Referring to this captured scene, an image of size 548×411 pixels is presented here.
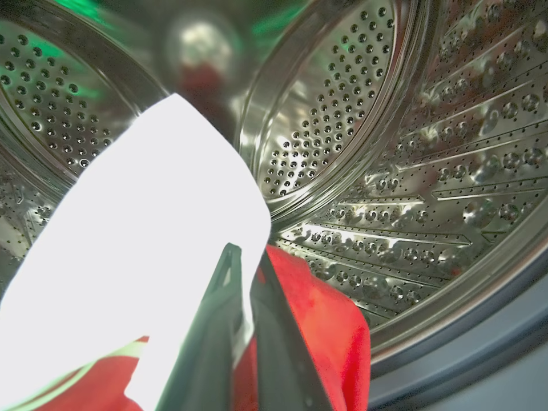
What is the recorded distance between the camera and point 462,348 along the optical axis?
0.497 feet

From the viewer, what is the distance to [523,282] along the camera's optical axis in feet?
0.47

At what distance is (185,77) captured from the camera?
266mm

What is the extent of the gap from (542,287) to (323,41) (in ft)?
0.87

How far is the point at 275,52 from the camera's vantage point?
10.80 inches

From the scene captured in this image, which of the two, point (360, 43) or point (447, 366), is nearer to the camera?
point (447, 366)

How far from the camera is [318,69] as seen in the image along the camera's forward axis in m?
0.30

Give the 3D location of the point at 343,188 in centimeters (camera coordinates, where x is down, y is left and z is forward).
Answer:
(-2.3, -9.1, 38.1)

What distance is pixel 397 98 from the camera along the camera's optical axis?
1.067 ft

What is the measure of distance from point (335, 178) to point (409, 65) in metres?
0.15

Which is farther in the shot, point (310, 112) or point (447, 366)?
point (310, 112)

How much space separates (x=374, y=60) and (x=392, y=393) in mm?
300

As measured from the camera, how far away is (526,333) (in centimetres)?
13.2

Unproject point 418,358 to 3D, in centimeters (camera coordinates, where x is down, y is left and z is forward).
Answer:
(8.5, -8.0, 16.4)

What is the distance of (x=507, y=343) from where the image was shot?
136 millimetres

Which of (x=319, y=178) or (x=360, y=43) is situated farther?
(x=319, y=178)

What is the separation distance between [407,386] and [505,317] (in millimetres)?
62
